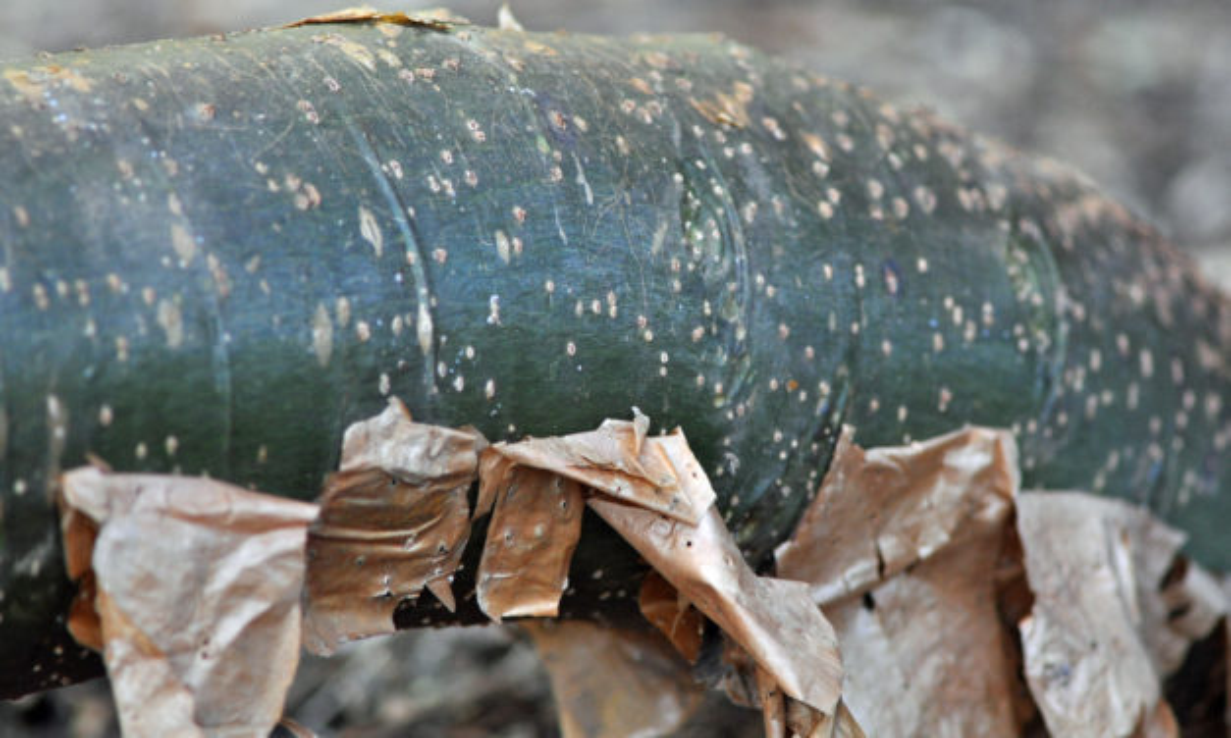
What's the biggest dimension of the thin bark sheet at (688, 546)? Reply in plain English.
The real-world length of the thin bark sheet at (688, 546) comes to approximately 0.069 metres.
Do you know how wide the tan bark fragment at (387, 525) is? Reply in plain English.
The span of the tan bark fragment at (387, 525) from edge to edge is 0.027 metres.
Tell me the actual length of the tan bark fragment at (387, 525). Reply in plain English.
Physically, the tan bark fragment at (387, 525) is about 0.045 metres in length.
